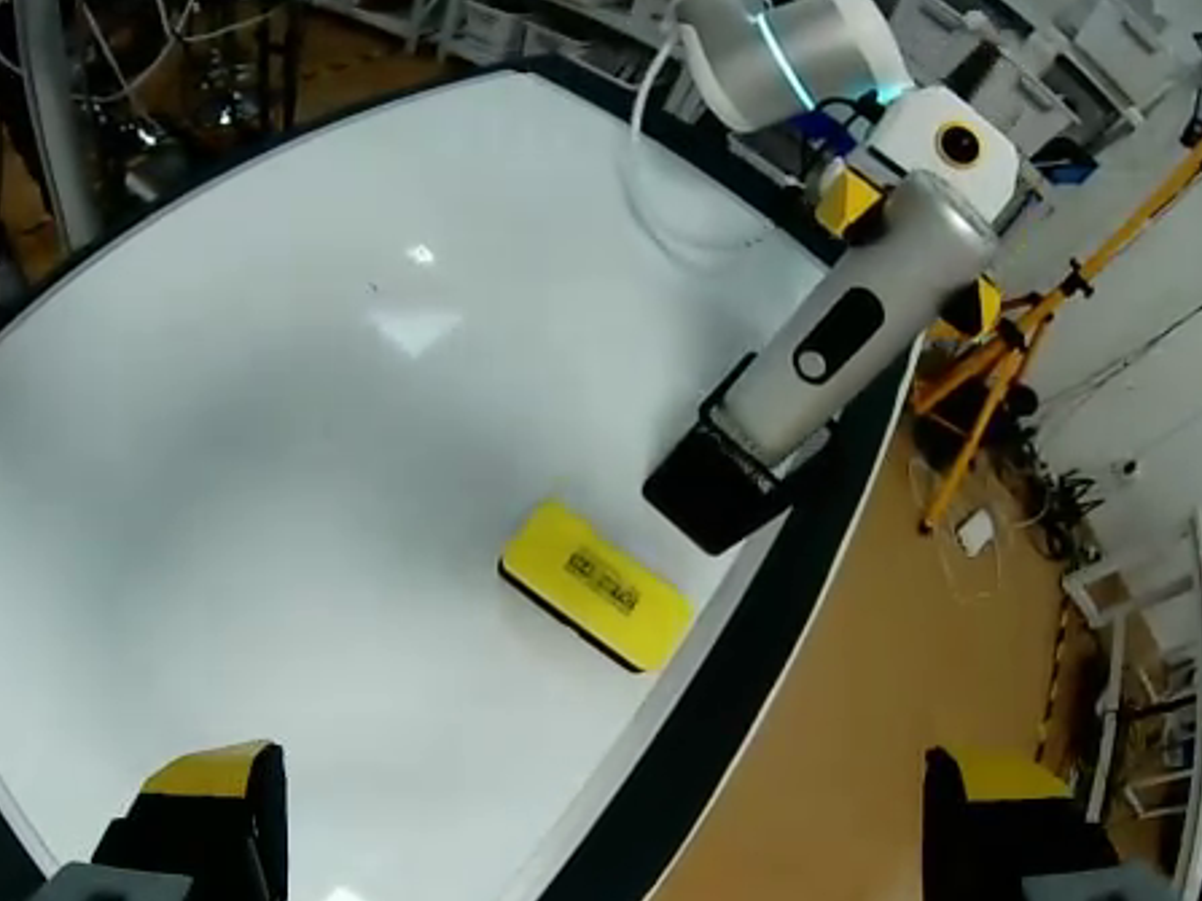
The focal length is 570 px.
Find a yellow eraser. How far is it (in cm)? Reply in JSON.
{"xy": [557, 563], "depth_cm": 31.6}
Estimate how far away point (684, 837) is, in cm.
30.0
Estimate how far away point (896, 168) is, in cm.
24.3
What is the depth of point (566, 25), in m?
1.622
